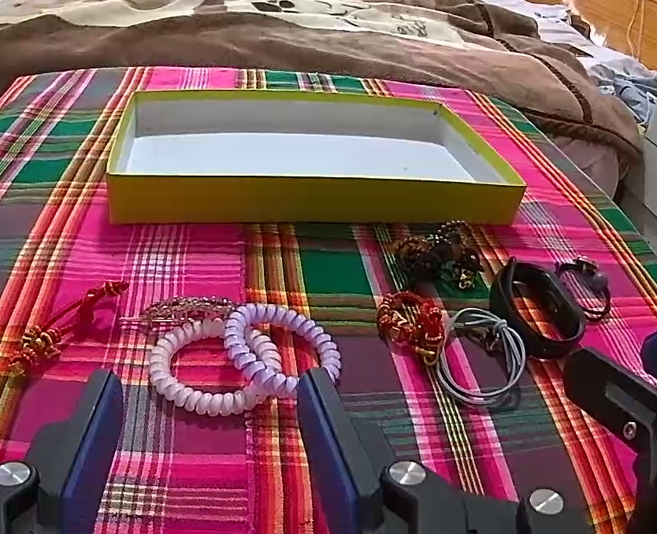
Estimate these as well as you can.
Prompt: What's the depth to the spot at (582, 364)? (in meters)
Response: Roughly 0.143 m

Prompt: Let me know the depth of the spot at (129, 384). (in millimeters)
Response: Roughly 188 mm

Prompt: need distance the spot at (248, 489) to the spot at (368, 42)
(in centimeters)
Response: Roughly 98.1 cm

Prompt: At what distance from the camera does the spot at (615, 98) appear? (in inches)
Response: Roughly 41.7 in

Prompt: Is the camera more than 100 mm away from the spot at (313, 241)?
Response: Yes

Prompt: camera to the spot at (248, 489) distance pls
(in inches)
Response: Roughly 6.4 in

